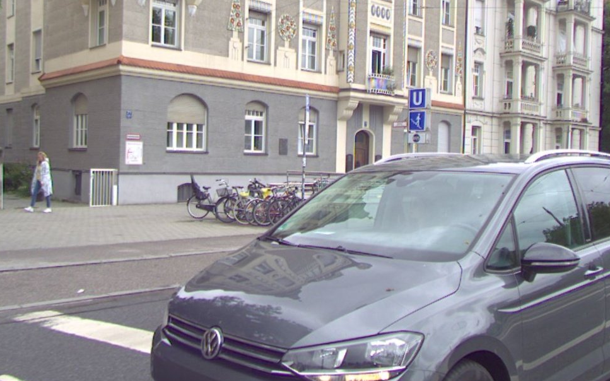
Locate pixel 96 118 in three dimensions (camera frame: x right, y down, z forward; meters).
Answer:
(-7.86, -2.62, 22.88)

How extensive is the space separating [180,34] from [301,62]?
6.43 metres

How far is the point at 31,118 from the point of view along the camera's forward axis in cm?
3031

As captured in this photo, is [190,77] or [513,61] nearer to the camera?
[190,77]

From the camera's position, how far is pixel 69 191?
24.5 metres

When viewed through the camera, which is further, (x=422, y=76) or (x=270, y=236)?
(x=422, y=76)

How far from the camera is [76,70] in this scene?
2377 cm

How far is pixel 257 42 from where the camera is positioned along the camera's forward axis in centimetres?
2628

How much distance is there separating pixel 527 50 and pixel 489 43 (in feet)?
8.16

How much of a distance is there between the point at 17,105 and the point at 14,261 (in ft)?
92.7

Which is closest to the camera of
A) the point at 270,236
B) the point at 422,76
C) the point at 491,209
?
the point at 491,209

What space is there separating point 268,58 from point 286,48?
102 cm

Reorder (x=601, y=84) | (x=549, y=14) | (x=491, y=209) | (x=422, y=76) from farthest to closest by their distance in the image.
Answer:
(x=601, y=84) > (x=549, y=14) > (x=422, y=76) > (x=491, y=209)

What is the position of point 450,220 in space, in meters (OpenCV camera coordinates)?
(1.07, 0.21, 4.80)

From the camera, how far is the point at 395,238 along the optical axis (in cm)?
494

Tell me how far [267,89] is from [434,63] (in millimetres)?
12638

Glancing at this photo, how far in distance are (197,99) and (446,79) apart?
59.6ft

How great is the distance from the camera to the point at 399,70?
31802 millimetres

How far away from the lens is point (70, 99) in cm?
2458

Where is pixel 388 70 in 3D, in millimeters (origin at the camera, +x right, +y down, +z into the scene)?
(3977, -5664, 30928)

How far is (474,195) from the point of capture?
5830 mm

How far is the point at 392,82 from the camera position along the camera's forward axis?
101 feet

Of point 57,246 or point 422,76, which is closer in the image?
point 57,246
